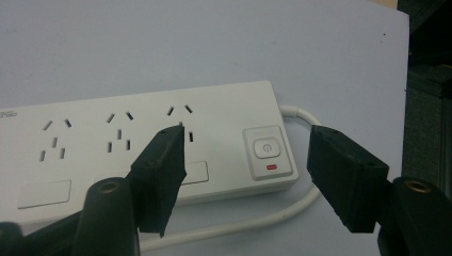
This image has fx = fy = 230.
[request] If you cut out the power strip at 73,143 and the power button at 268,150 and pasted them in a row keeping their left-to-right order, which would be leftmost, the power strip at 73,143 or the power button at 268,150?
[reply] the power strip
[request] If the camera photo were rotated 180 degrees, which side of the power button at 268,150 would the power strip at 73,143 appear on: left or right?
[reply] right
